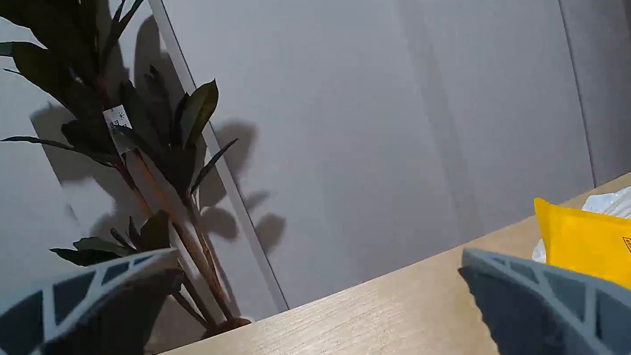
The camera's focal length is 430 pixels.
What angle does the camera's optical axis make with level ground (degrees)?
20
